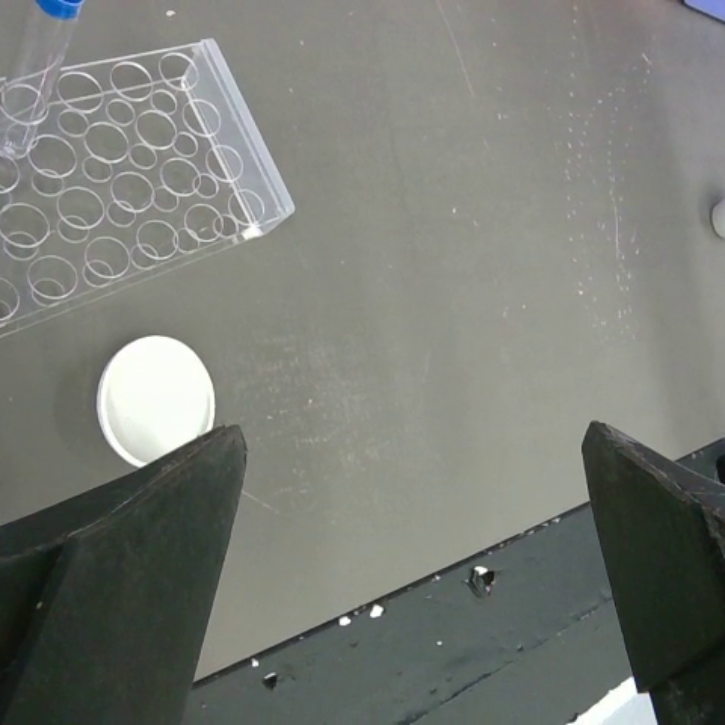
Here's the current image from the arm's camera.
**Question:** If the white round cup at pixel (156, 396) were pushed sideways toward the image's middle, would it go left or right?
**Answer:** right

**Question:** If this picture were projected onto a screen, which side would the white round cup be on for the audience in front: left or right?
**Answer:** left

